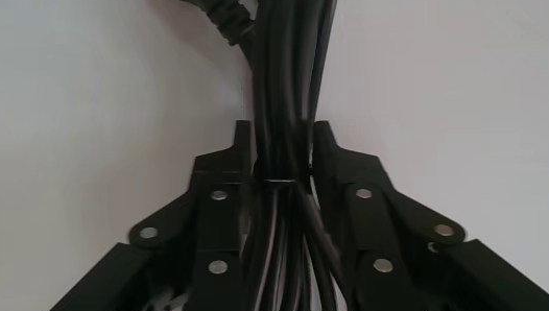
**Question:** Please tell me the depth of the point at (x=228, y=164) as seen from the camera. [millimetres] Roughly is fine. Digits only.
**Answer:** 123

**Question:** Camera-to-point at (x=237, y=188) range? [millimetres] Roughly is fine. Digits only.
**Answer:** 111

**Question:** How much is the distance from the point at (x=228, y=164) to the point at (x=491, y=57)? [millimetres] Roughly is fine. Digits only.
**Answer:** 150

**Question:** What's the camera depth reading for the point at (x=519, y=133)? [millimetres] Roughly is fine. Digits only.
**Answer:** 216

**Question:** Distance to the point at (x=491, y=57) exceeds distance to the point at (x=118, y=36) by how much? [millimetres] Roughly is fine. Digits only.
**Answer:** 50

